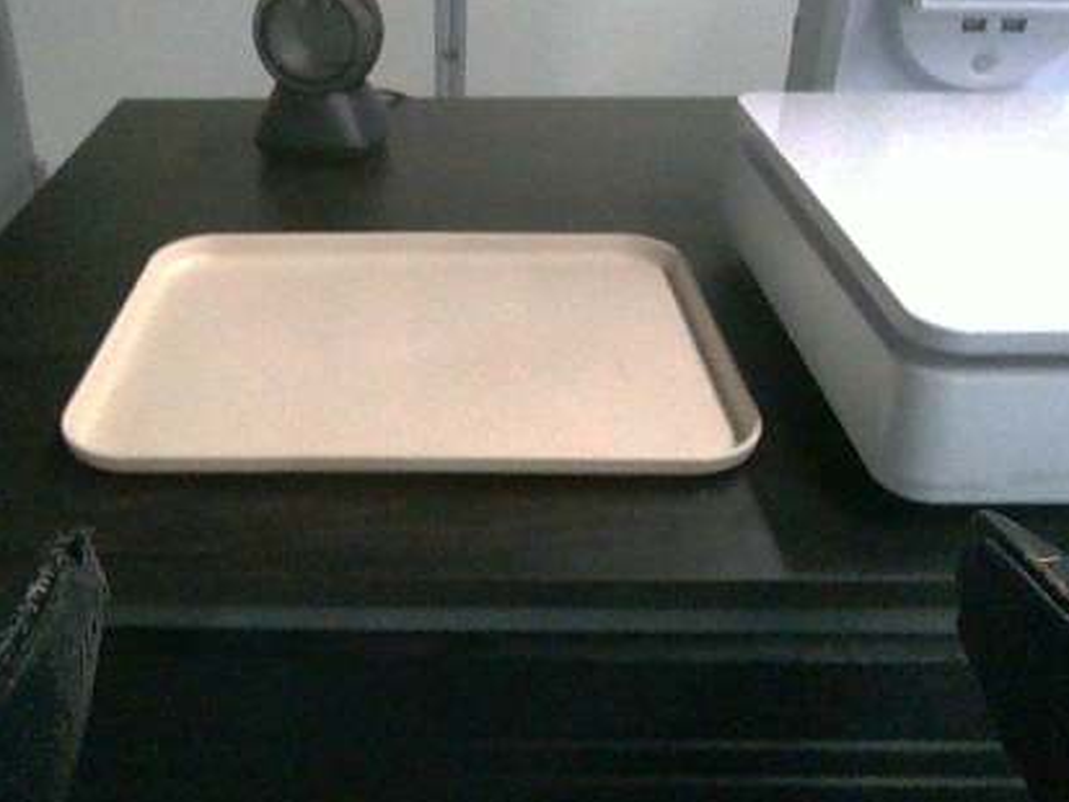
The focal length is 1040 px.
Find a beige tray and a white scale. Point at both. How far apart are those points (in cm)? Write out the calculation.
Beige tray: pixel (278, 350), depth ~ 52.3 cm
White scale: pixel (961, 347), depth ~ 36.0 cm
Offset across the image ~ 26.1 cm
Depth offset = 52.3 - 36.0 = 16.3 cm
Straight-line distance = sqrt(offset across the image**2 + depth offset**2) = sqrt(26.1**2 + 16.3**2) = 30.8 cm
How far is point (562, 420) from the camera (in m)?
0.46
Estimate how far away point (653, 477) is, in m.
0.43
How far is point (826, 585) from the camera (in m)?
0.38
